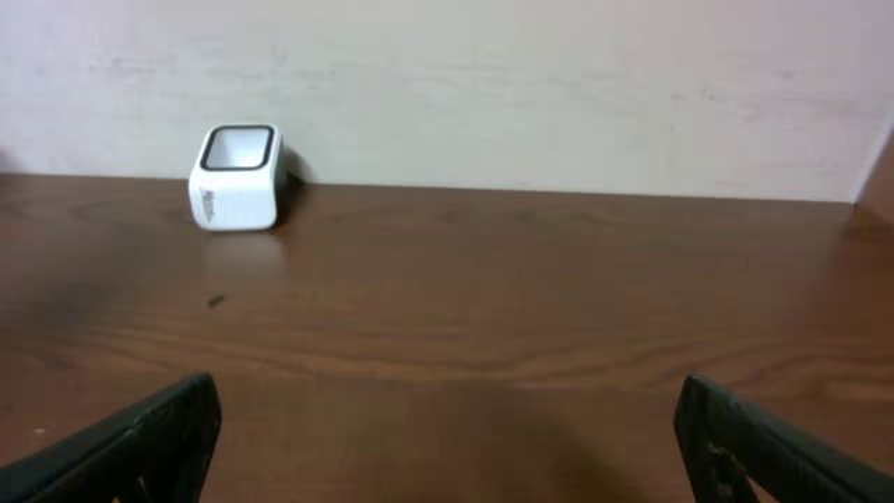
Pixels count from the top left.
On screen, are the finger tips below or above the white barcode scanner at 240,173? Below.
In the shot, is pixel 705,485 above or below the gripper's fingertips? Below.
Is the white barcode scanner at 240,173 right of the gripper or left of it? Left.
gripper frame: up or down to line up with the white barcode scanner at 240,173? Down.
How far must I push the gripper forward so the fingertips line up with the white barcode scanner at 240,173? About 391 mm.
